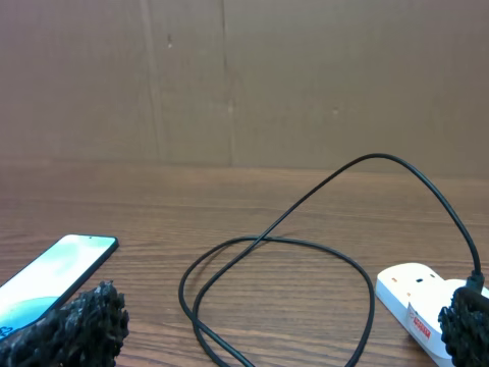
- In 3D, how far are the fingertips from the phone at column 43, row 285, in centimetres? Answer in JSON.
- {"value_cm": 36.6}
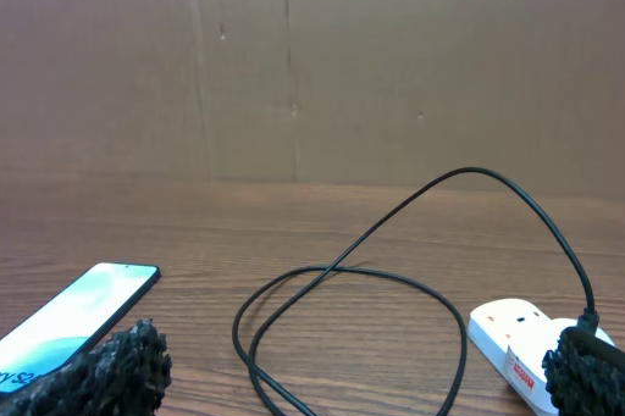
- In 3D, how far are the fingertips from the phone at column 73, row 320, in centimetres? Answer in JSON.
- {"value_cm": 36.7}
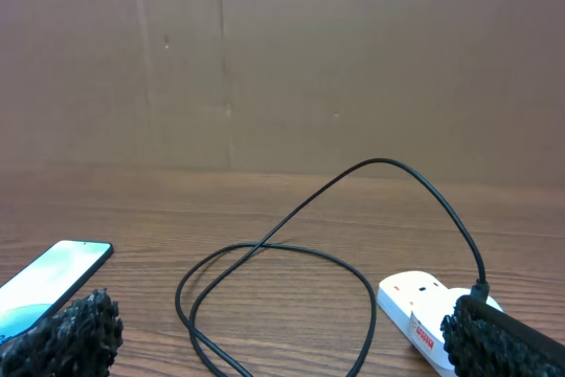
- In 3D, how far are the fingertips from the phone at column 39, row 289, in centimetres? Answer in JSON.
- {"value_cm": 36.7}
